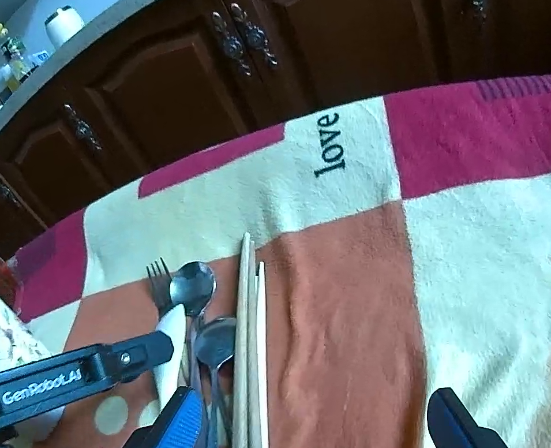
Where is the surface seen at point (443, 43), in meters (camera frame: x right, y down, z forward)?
(0.290, -0.349, 0.543)

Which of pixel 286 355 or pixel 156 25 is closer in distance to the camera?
pixel 286 355

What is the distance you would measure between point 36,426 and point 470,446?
13.03 inches

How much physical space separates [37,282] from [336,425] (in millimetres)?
448

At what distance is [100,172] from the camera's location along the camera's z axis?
82.8 centimetres

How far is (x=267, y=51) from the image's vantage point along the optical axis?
609mm

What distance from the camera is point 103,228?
1.194 feet

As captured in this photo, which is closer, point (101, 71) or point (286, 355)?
point (286, 355)

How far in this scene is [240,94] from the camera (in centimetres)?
67.9

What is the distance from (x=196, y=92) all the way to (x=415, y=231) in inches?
23.18

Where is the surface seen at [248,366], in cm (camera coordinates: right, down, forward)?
(-1.6, 8.0, 19.2)

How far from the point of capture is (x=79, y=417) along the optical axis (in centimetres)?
23.3

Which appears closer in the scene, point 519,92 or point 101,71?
point 519,92

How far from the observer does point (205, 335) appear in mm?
225

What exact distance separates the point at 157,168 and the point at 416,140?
0.684m

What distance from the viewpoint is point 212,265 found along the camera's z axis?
0.943 ft

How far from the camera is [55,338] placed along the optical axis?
0.331 meters

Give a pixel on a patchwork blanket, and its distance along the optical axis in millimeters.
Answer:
[479,266], 188 millimeters
